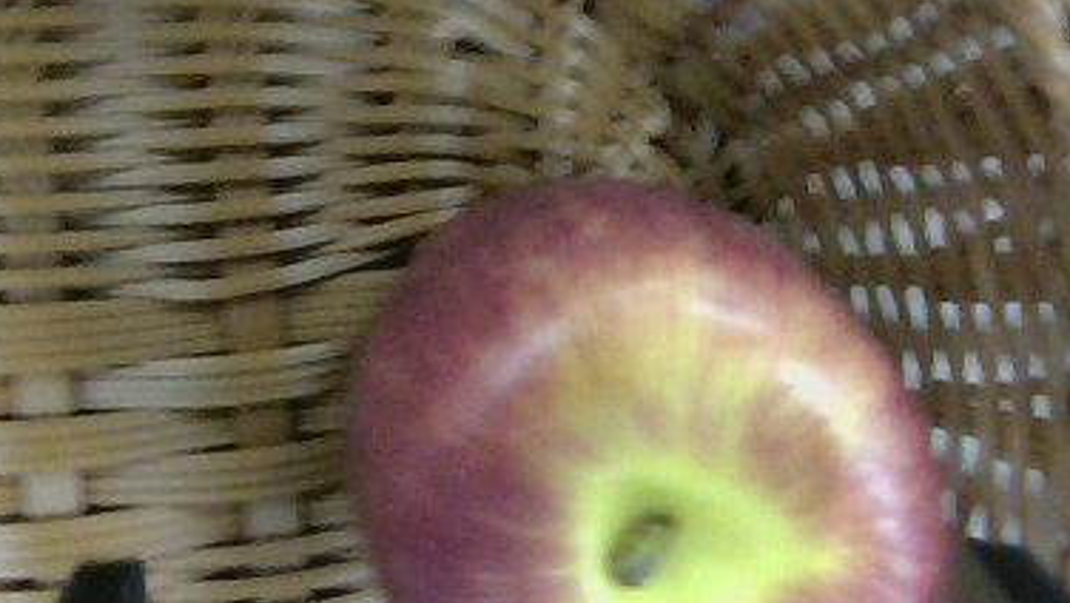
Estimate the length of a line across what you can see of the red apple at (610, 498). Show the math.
Physical span: about 7.5 cm
Opposite edges: (387, 598), (896, 371)
Span in the image = sqrt((896 - 387)^2 + (598 - 371)^2) = 557 px
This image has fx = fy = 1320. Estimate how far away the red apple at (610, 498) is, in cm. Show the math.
Depth = focal length * physical span / span in the image = 1320 * 7.5 / 557 = 17.8 cm
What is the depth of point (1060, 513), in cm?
19.5
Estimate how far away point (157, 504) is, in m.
0.213
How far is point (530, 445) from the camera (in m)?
0.163
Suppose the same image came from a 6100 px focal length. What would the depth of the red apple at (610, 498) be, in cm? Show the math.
Depth = focal length * physical span / span in the image = 6100 * 7.5 / 557 = 82.1 cm
